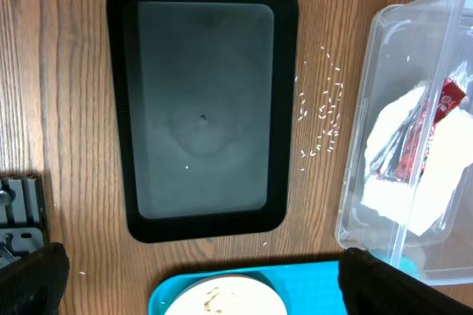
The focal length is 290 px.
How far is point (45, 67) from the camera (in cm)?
29.5
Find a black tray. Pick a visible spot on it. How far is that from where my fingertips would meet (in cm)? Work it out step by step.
Where the fingertips would meet: at (202, 258), depth ≈ 9.5 cm
Black tray: at (202, 52), depth ≈ 31.6 cm
Forward = object depth - fingertip depth = 31.6 - 9.5 = 22.1 cm
Right of the fingertips ≈ -0.2 cm
Down from the fingertips ≈ -15.1 cm
Total distance = sqrt(forward^2 + right^2 + down^2) = sqrt(22.1^2 + (-0.2)^2 + (-15.1)^2) = 26.8 cm
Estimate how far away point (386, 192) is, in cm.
36.9
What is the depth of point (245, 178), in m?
0.364
